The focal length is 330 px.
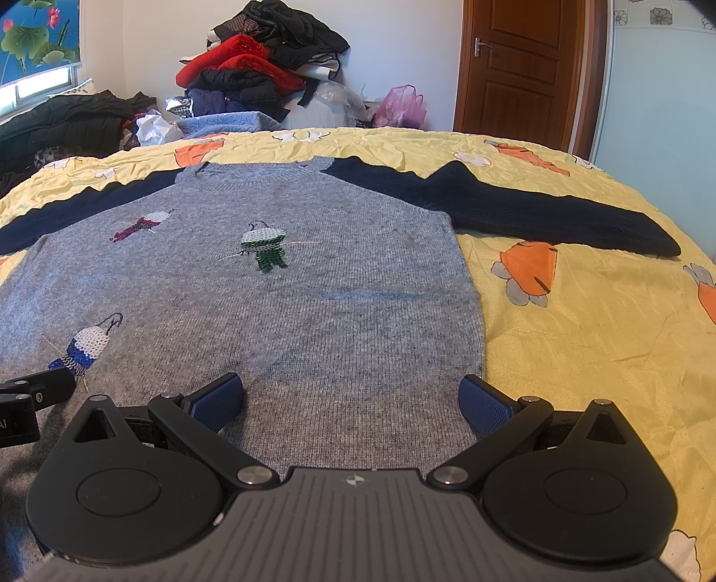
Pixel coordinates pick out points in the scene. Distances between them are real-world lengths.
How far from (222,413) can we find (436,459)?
82 millimetres

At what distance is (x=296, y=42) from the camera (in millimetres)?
1466

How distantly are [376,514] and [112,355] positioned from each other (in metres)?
0.173

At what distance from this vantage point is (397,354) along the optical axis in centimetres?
15.8

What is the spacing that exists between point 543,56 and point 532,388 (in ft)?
8.261

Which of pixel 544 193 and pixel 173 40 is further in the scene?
pixel 173 40

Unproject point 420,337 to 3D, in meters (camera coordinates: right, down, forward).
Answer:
(0.034, 0.019, 0.167)

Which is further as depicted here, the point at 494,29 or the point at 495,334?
the point at 494,29

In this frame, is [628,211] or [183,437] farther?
[628,211]

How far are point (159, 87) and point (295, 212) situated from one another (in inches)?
109.25

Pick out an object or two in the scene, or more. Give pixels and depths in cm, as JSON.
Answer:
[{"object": "bed", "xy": [582, 314], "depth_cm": 18.5}]

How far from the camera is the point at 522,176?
16.19 inches

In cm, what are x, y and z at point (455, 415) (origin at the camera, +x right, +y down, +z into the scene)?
(4.3, 5.0, 13.2)

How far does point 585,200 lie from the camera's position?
335mm

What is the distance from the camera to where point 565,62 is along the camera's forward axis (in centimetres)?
152.2

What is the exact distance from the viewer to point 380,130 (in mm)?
574

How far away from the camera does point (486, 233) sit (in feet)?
0.868

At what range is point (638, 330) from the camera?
172 mm
